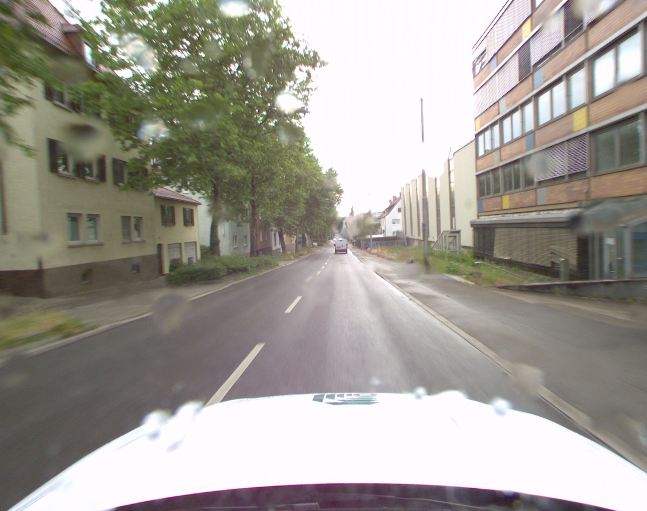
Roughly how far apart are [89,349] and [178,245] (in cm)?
2469

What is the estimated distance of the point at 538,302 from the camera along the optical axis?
9.25 meters

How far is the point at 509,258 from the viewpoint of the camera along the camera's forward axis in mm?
25524

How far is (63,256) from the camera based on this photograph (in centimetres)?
1688

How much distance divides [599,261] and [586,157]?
4.80 m

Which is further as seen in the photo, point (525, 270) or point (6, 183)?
point (525, 270)

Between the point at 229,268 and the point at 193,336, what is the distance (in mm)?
11478

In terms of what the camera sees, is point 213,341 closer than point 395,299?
Yes

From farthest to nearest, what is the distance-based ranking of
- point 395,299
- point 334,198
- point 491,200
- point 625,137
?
1. point 334,198
2. point 491,200
3. point 625,137
4. point 395,299

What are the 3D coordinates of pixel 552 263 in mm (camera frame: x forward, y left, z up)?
(20239, -12125, -399)

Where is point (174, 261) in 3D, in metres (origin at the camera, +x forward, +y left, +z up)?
(28.90, 10.68, -0.43)

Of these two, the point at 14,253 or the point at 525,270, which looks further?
the point at 525,270

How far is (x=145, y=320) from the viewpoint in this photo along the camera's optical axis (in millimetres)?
8702

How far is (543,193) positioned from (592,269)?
19.1 ft

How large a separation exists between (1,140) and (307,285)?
33.2 feet

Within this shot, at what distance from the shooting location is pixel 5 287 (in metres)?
15.8

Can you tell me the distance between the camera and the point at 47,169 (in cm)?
1610

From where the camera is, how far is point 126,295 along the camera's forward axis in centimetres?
1559

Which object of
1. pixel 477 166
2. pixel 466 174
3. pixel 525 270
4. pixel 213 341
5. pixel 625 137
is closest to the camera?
pixel 213 341

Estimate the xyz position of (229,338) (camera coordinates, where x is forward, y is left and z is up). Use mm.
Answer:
(6736, 1562, -1377)

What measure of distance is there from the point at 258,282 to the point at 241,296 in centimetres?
472

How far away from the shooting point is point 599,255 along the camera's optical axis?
17.5 metres

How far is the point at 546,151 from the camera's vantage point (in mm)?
21083
